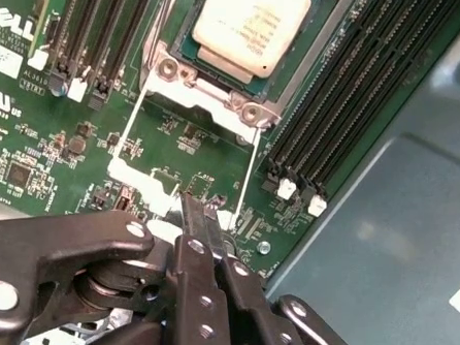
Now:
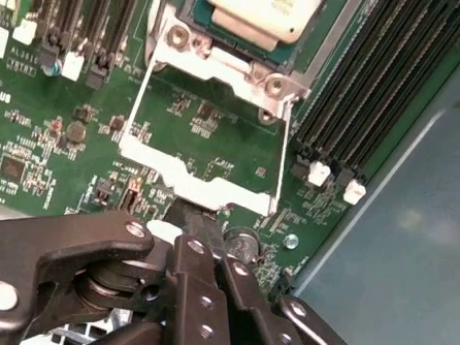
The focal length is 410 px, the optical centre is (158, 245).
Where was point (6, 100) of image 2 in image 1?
[17, 115]
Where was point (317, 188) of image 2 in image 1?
[286, 201]
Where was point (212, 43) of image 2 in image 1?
[198, 75]
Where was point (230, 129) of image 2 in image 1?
[212, 147]
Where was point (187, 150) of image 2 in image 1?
[173, 164]
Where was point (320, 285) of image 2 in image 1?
[289, 287]
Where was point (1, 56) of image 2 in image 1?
[15, 77]
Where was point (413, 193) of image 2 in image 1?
[366, 209]
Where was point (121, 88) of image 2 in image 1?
[118, 108]
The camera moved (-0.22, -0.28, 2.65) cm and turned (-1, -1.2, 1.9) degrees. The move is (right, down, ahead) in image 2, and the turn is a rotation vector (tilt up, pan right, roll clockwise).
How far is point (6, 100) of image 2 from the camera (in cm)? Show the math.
In image 1: (17, 115)
Lens distortion: small
Without the rotation = (17, 115) rotated by (1, 1.2, -1.9) degrees = (21, 113)
Parallax in x = 21 - 6 = 15 px
Pixels from centre = 21 - 158 = -137 px
Depth = (focal length · move right - pixels from centre · move ahead) / parallax = (410 · (-0.22) - (-137) · 2.65) / 15 = (-90.2 - (-363.05)) / 15 = 272.85 / 15 = 18.2 cm
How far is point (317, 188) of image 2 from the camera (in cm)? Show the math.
In image 1: (286, 201)
Lens distortion: small
Without the rotation = (286, 201) rotated by (1, 1.2, -1.9) degrees = (294, 189)
Parallax in x = 294 - 317 = -23 px
Pixels from centre = 294 - 158 = 136 px
Depth = (focal length · move right - pixels from centre · move ahead) / parallax = (410 · (-0.22) - 136 · 2.65) / (-23) = (-90.2 - 360.4) / (-23) = -450.6 / (-23) = 19.6 cm
